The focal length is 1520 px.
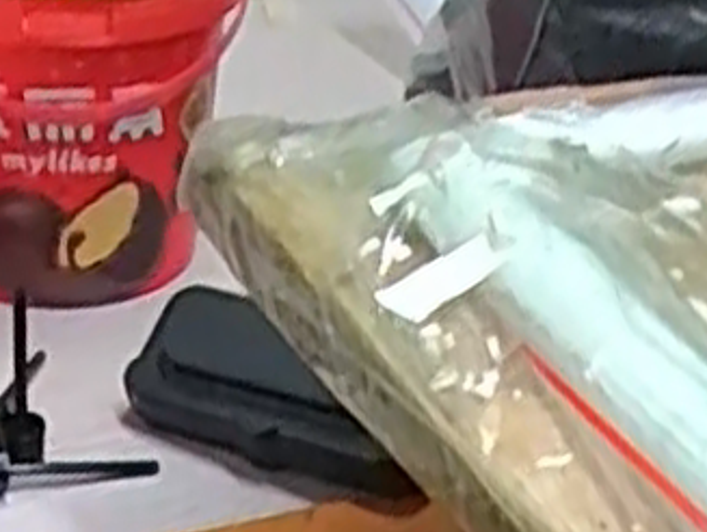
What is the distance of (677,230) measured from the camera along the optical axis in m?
0.32

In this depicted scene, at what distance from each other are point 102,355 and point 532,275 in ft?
0.93

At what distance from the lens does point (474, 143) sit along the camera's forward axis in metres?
0.34

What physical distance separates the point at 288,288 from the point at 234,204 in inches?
1.25

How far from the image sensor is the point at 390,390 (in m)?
0.29

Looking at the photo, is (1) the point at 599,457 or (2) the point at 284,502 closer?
(1) the point at 599,457

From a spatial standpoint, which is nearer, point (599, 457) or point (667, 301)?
point (599, 457)

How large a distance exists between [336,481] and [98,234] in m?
0.14

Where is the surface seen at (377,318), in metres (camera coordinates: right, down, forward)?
(0.005, 0.010, 0.301)

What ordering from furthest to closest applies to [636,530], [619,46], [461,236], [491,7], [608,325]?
[491,7] → [619,46] → [461,236] → [608,325] → [636,530]

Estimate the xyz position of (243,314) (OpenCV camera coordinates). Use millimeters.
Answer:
(-37, 16, 505)

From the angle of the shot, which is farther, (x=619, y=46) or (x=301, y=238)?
(x=619, y=46)

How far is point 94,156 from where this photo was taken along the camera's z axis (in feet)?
1.73

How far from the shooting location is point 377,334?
0.984 feet

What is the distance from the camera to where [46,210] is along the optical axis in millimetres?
533

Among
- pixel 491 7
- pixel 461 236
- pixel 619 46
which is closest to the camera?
pixel 461 236

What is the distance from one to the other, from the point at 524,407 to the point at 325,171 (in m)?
0.09

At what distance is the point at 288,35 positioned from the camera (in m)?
0.86

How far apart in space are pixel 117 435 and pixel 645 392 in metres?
0.28

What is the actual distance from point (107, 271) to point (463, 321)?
0.932 ft

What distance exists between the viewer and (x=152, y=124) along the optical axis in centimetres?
53.2

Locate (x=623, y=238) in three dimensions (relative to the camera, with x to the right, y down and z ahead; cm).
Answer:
(5.4, -0.5, 30.9)

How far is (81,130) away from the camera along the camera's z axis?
1.698 feet
